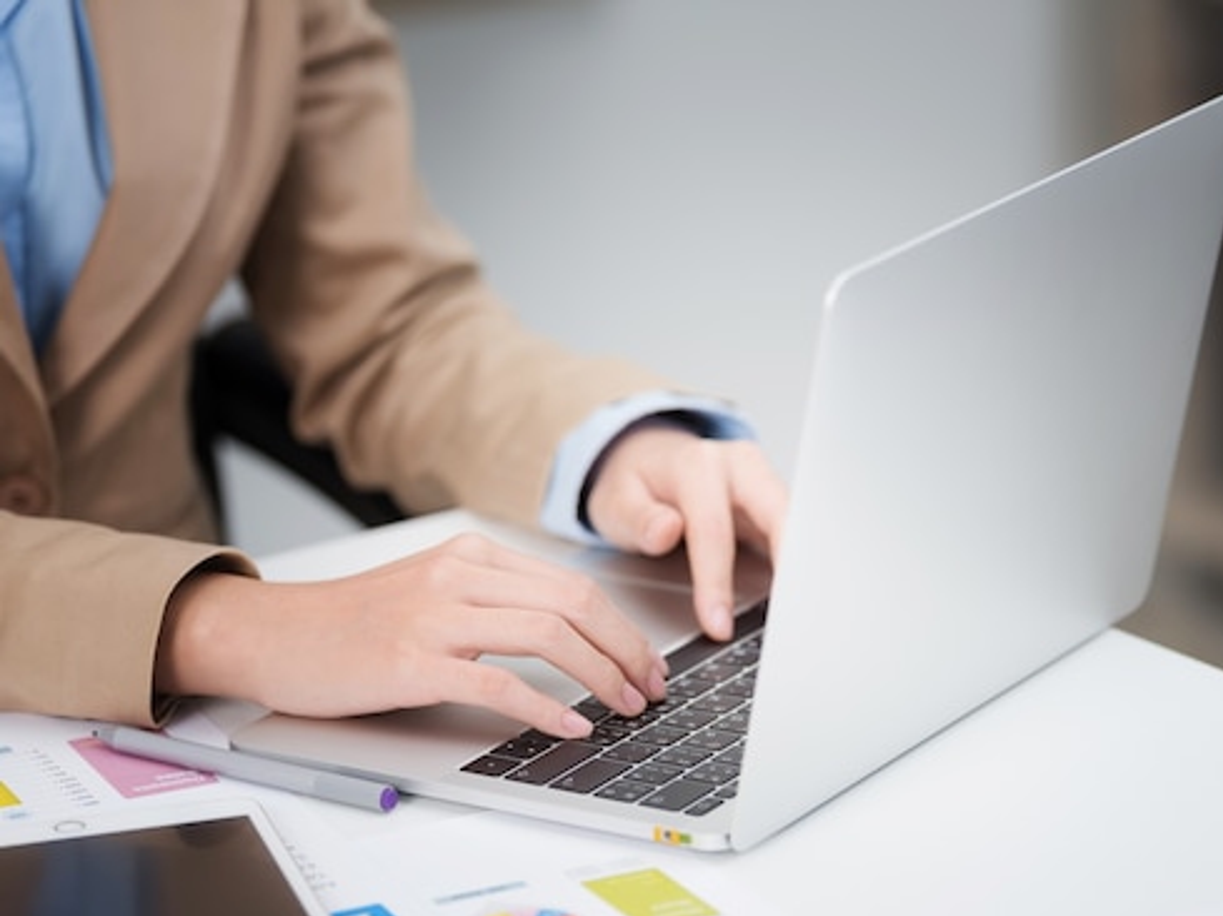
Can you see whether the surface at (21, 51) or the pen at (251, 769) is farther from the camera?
The surface at (21, 51) is the farther one.
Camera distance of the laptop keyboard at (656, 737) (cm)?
It's about 128.9 cm away.
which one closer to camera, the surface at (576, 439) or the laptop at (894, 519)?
That's the laptop at (894, 519).
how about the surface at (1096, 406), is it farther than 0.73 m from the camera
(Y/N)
Y
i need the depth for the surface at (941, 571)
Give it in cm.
It's about 124.6 cm away.
